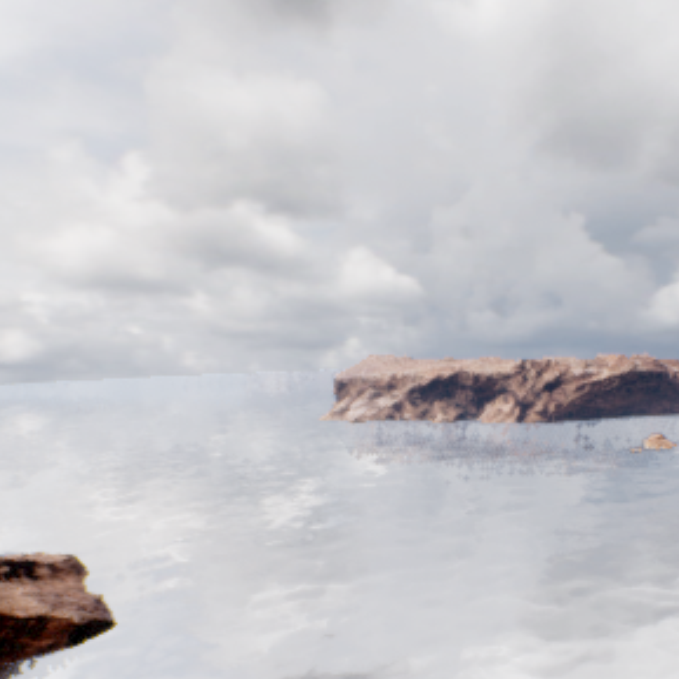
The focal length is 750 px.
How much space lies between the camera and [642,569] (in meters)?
66.4

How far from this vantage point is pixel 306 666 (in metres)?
51.9

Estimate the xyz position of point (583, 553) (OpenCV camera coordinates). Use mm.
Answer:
(25312, 21752, 72929)

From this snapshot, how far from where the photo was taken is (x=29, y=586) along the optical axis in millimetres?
68436

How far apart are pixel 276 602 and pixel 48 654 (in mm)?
17948

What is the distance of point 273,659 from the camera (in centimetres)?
5365

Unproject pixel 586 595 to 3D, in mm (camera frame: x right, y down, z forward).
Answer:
(21530, 22061, 60828)

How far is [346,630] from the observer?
57823 millimetres

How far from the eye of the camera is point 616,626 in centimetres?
5362

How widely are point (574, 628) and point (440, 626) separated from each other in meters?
10.8

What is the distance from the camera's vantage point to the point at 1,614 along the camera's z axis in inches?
2325

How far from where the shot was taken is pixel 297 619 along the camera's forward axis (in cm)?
6132

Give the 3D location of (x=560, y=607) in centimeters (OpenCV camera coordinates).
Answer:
(1849, 2222, 5862)

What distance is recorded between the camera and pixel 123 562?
269 feet

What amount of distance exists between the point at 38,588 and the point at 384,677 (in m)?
34.9
